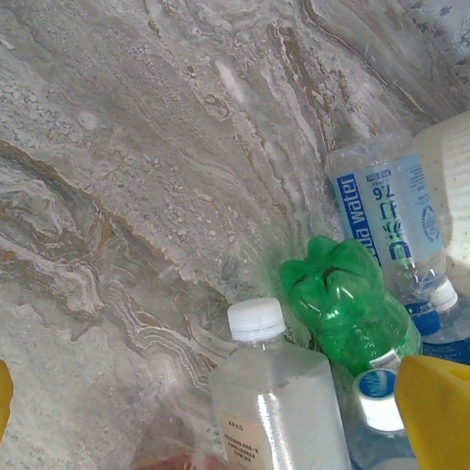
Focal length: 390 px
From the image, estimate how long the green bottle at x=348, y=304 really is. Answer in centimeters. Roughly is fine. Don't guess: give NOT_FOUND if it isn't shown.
I make the green bottle at x=348, y=304 about 8 cm.

